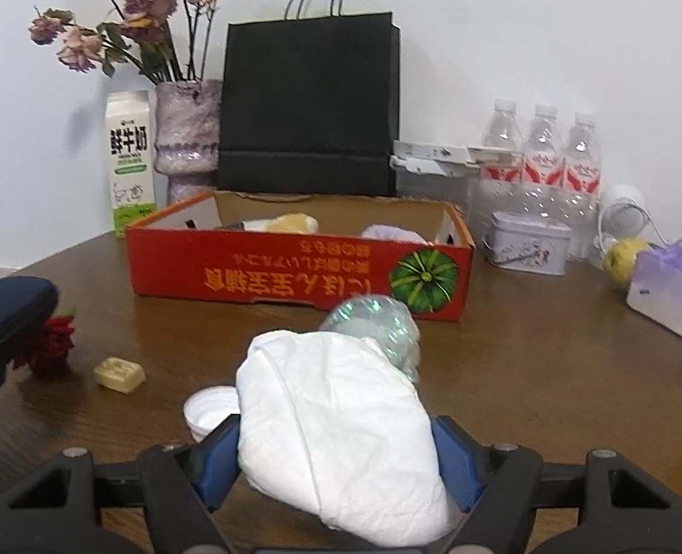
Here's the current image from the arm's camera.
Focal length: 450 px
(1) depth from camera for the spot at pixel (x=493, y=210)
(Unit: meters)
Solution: 0.627 m
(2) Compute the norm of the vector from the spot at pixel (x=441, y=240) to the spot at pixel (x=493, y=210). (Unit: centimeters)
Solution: 13.0 cm
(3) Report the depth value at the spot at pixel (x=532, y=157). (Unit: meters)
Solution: 0.594 m
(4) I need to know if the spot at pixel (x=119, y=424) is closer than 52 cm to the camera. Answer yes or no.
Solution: yes
